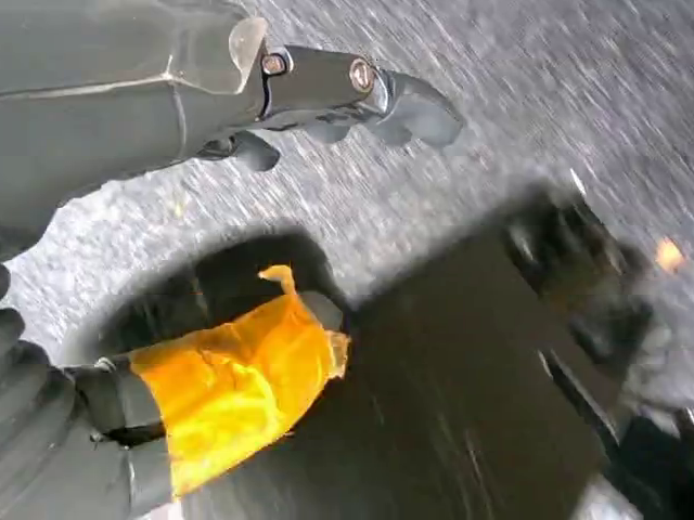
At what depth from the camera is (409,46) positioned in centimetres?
58.5

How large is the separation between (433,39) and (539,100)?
0.490 ft

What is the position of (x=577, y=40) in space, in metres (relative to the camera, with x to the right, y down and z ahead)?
(0.257, -0.245, 0.517)

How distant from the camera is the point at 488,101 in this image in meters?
0.563

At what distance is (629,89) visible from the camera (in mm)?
506

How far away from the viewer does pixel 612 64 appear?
50.8cm

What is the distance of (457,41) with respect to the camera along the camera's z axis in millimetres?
565

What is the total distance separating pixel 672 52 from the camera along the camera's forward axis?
0.485 m

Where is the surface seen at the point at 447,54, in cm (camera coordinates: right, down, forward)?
(12.3, -25.3, 57.2)

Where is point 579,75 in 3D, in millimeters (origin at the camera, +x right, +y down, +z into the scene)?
(261, -208, 523)

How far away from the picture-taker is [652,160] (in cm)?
50.7

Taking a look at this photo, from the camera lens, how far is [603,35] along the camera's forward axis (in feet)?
1.662

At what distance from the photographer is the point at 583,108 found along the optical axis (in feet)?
1.727

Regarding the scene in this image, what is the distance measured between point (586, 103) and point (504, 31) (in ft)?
0.413
